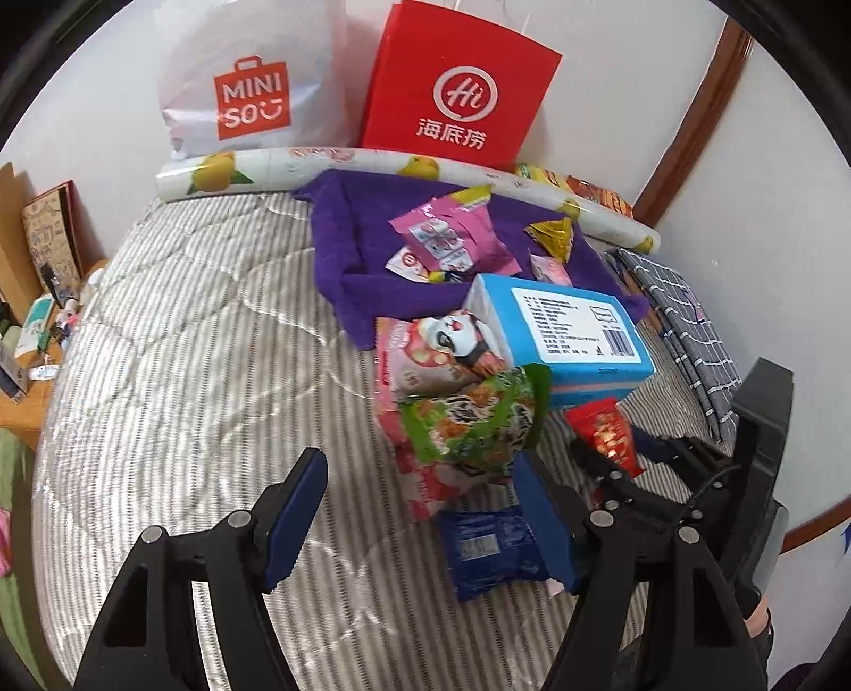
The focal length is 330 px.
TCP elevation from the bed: 6.4 centimeters
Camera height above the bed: 18.6 centimeters
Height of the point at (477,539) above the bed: 1.5 centimeters
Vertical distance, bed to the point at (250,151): 5.9 centimeters
